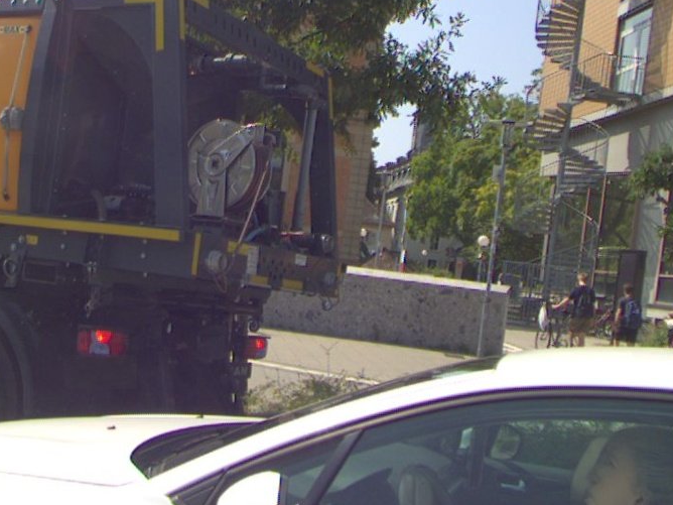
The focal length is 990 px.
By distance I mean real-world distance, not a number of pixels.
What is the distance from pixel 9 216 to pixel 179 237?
1205 mm

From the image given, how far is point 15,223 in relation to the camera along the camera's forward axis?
5683 millimetres

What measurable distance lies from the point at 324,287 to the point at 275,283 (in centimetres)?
77

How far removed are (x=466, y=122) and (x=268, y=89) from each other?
166cm

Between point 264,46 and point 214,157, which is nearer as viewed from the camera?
point 214,157

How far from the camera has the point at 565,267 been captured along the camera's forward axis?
34372mm

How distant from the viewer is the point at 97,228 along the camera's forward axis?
5.43 metres

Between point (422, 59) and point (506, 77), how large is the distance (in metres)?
0.66

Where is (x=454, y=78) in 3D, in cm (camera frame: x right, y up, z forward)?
(105, 156, 959)

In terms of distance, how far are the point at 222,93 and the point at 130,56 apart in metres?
1.58

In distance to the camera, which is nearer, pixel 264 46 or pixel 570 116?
pixel 264 46

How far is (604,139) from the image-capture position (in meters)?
38.6

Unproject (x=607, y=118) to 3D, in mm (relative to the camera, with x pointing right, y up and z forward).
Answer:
(9431, 4606, 37897)

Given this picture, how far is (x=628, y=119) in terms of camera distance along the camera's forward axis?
3680 cm

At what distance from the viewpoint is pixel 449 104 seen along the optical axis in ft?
25.8

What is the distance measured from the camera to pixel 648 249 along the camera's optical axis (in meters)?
33.8

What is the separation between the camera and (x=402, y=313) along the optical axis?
19.4 metres

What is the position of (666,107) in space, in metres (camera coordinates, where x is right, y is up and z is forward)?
(10.24, 4.45, 33.96)

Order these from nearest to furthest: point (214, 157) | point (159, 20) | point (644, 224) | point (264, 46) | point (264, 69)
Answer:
point (159, 20) → point (214, 157) → point (264, 46) → point (264, 69) → point (644, 224)

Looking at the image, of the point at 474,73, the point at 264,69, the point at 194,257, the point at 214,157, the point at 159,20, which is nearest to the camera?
the point at 194,257

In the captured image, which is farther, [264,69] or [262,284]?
[264,69]

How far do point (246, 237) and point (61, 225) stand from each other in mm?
1067

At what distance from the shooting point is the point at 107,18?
5709mm
